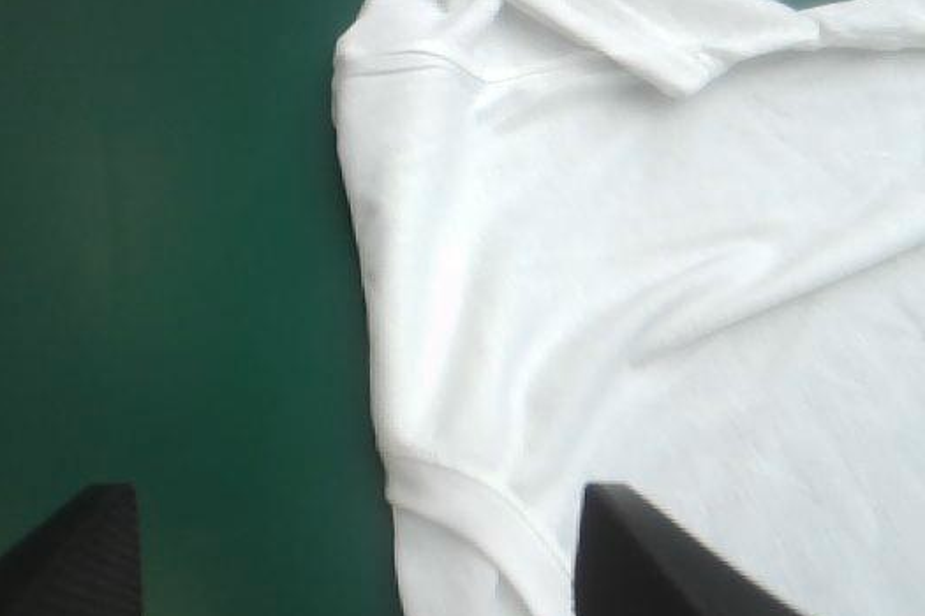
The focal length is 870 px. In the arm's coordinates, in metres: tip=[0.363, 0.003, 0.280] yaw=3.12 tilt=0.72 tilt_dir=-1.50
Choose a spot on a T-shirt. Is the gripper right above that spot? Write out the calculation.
T-shirt: pixel (633, 173)
Going straight down, the gripper lands at: (407, 600)
Gap right in the image ≈ 0.099 m
Gap up in the image ≈ 0.164 m
Image right, in the arm's axes = (cos(yaw), sin(yaw)) = (cos(3.12), sin(3.12)) = (-1.000, 0.022)
Image up, in the arm's axes = (-sin(yaw), cos(yaw)) = (-0.022, -1.000)
Move = gap right × image right + gap up × image up = 0.099 × (-1.000, 0.022) + 0.164 × (-0.022, -1.000) = (-0.103, -0.162) m
Goal = tip + move = (0.363, 0.003) + (-0.103, -0.162) = (0.260, -0.159) m
Distance to move = √((-0.103)² + (-0.162)²) = 0.192 m
Lined up (within 0.02 m)? 0.192 ≥ 0.02, so no
